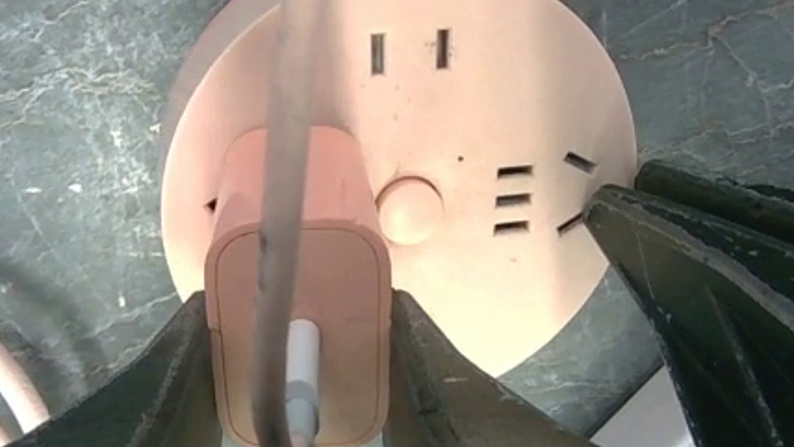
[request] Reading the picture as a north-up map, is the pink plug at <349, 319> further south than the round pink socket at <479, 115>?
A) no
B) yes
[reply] B)
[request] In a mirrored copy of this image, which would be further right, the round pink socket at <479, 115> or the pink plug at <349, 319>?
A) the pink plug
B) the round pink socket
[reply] A)
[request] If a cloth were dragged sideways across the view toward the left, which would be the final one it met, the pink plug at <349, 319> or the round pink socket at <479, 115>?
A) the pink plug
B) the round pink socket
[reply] A)
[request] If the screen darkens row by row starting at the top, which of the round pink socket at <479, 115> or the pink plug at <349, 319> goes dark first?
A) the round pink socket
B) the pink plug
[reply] A)
